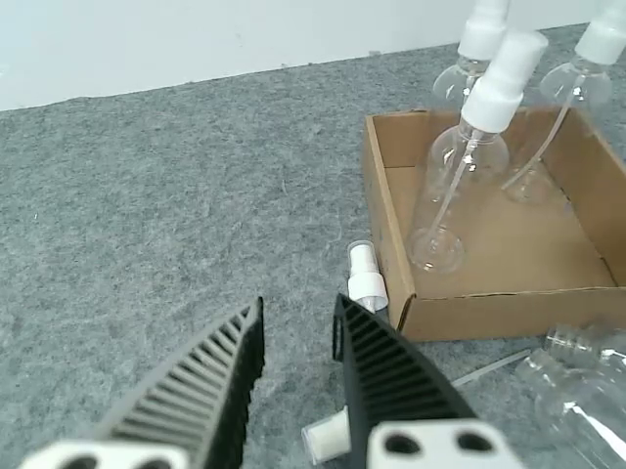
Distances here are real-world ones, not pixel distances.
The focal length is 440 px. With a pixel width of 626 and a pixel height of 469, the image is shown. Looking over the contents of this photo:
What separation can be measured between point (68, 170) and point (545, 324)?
14.63 inches

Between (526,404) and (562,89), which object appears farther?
(562,89)

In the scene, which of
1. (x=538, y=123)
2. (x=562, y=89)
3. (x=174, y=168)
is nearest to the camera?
(x=562, y=89)

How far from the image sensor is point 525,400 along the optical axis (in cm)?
23.9

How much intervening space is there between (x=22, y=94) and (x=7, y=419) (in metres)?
0.323

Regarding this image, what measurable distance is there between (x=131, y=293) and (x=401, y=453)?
0.828 feet

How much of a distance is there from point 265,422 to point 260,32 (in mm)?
368

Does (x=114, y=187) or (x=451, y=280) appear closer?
(x=451, y=280)

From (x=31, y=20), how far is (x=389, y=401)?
45.0cm

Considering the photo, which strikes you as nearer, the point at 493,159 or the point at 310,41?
the point at 493,159

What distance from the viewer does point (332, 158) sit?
14.68 inches

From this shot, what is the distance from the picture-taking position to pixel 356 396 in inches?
3.62

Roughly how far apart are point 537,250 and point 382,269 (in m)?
0.113

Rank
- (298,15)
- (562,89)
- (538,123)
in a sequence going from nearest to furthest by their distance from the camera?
(562,89) < (538,123) < (298,15)

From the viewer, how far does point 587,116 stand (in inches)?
11.45

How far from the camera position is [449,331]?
0.249 meters

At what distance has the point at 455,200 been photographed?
24.8 cm

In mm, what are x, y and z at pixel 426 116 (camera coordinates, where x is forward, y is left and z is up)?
(321, -84, 88)

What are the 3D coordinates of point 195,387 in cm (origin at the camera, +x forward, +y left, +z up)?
(9.0, 2.4, -3.0)

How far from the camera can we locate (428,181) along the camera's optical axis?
0.807ft

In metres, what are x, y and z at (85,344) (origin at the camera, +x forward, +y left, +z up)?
(0.266, 0.136, -0.064)

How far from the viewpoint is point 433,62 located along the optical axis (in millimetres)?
475

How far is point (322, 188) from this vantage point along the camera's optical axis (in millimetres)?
350
